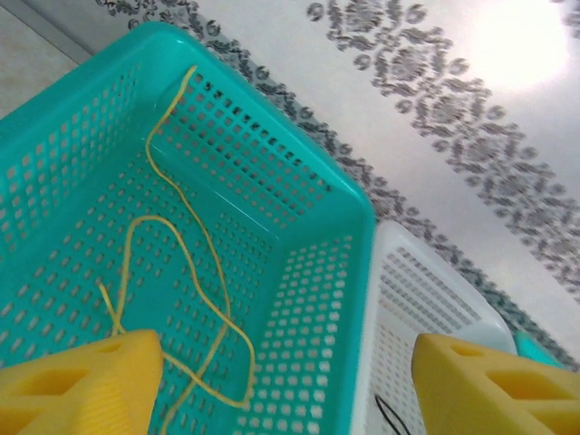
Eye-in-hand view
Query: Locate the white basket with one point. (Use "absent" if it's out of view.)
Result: (408, 308)
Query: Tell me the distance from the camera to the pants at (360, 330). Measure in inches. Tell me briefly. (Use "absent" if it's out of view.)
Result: absent
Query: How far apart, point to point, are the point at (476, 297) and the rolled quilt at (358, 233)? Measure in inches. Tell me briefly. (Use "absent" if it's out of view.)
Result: absent
